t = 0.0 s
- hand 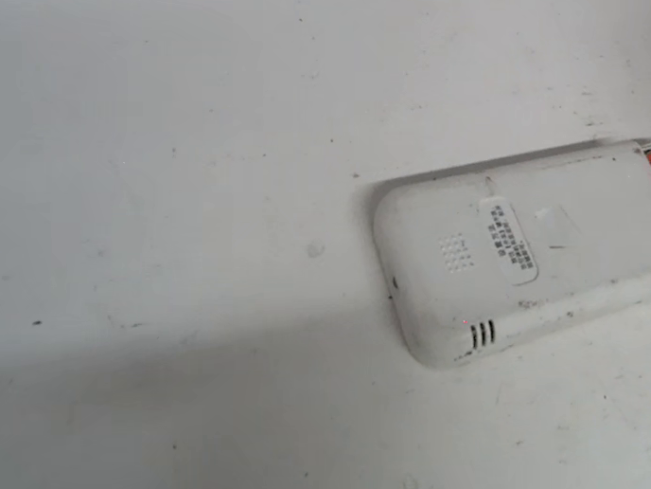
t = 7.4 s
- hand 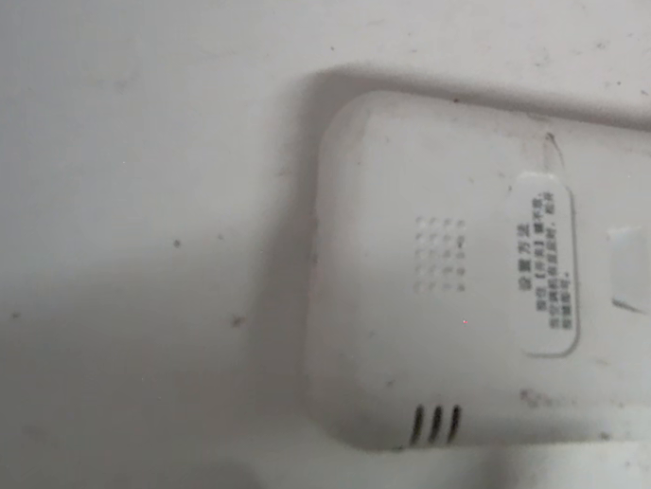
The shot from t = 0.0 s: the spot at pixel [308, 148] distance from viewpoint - 22.2 cm
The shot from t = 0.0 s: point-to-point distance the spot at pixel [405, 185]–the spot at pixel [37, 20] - 13.1 cm
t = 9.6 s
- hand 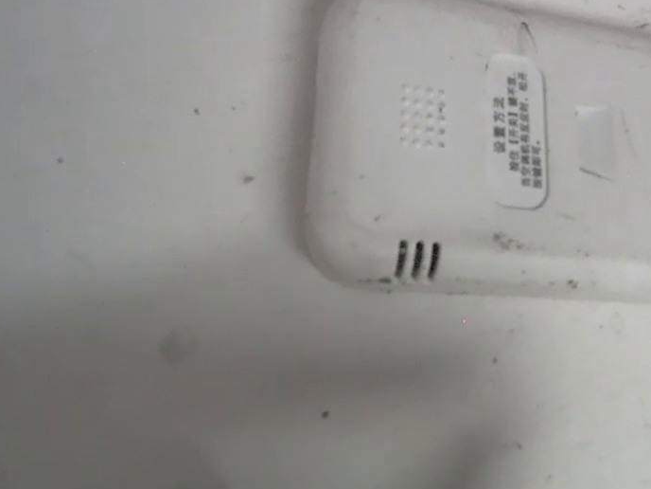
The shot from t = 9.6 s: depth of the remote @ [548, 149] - 11.5 cm
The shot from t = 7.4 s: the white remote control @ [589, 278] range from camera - 10.5 cm
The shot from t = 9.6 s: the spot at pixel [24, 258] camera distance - 11.7 cm
